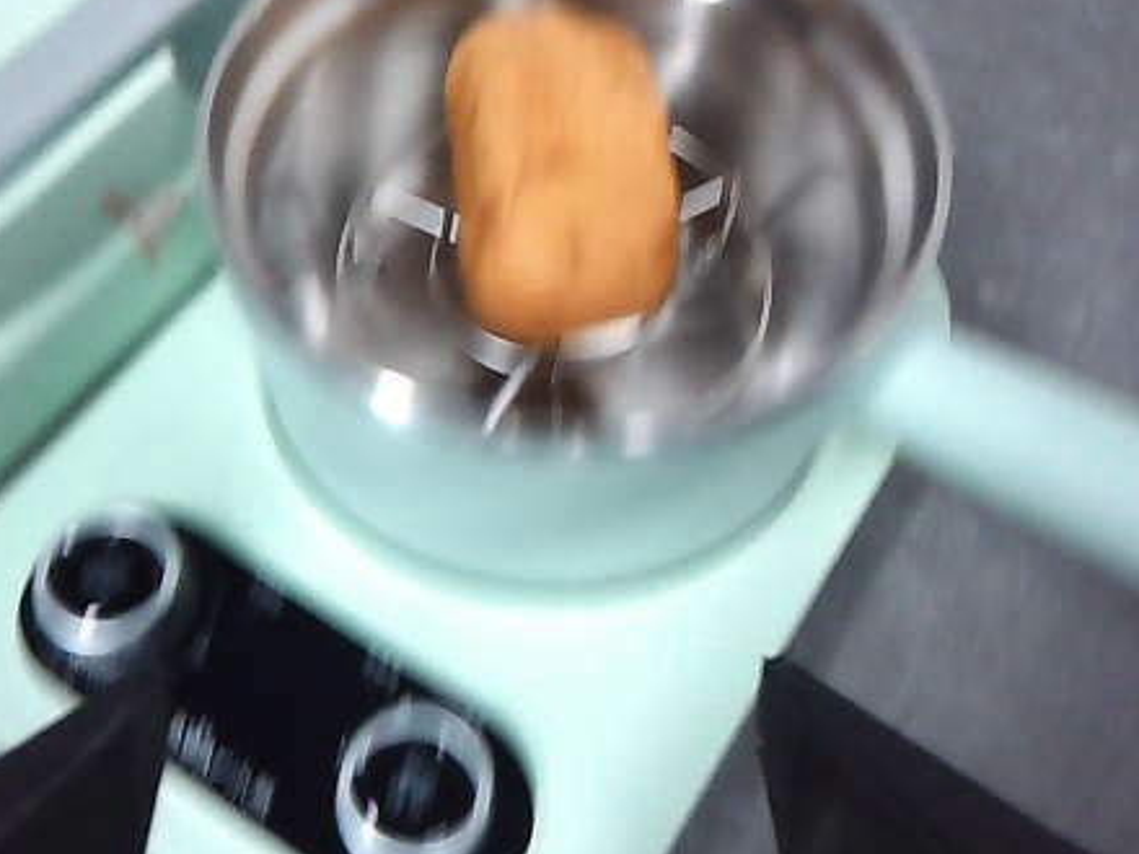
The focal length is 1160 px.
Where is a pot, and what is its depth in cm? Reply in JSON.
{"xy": [604, 456], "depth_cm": 21.6}
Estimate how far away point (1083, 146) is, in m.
0.434
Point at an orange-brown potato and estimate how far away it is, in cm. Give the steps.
Location: (557, 120)
Opposite edges: (453, 182), (672, 162)
Apparent size = √((672 - 453)² + (182 - 162)²) = 220 px
True size ≈ 4.8 cm
Depth = focal length · true size / apparent size = 1160 · 4.8 / 220 = 25.3 cm
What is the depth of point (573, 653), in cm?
28.0
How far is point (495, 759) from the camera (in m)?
0.266
